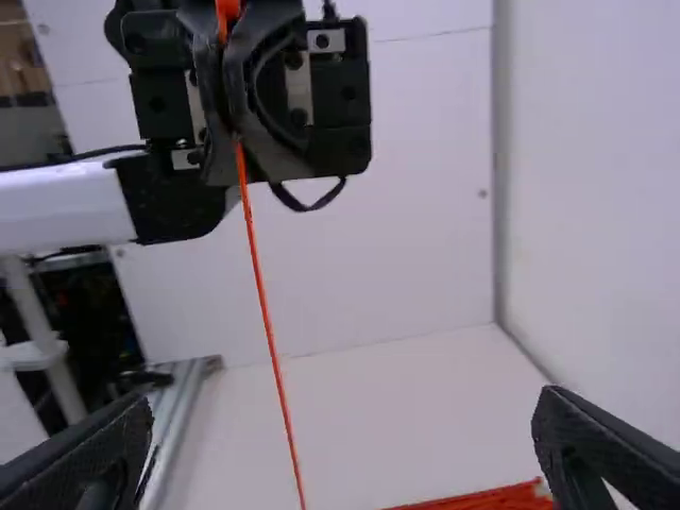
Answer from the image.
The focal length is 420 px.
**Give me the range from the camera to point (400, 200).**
About 82.6 cm

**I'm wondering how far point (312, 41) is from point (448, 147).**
About 68.4 cm

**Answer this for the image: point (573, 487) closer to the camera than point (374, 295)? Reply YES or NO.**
YES

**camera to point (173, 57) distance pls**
About 16.4 cm

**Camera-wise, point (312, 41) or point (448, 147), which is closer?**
Point (312, 41)

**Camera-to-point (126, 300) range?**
About 83.8 cm

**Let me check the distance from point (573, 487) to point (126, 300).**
About 89.7 cm

